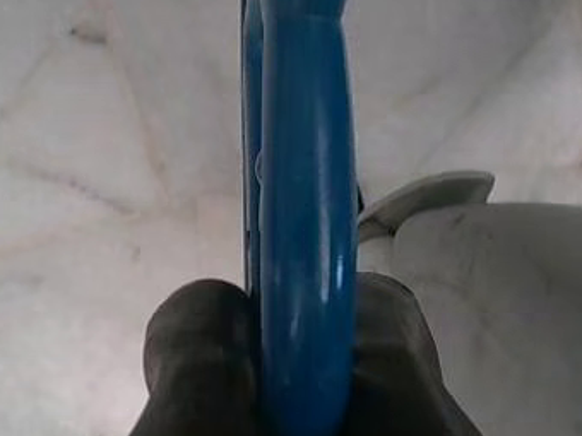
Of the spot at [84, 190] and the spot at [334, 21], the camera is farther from the spot at [84, 190].
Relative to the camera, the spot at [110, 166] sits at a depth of 0.603 meters.
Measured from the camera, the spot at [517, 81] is 0.606 meters away.
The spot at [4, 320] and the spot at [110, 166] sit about 0.176 meters from each other.
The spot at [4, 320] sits 0.610 meters from the camera.
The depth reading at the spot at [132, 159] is 0.604 meters.
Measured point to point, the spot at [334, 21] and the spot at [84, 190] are 0.568 meters apart.
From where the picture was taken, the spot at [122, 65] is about 0.591 meters away.
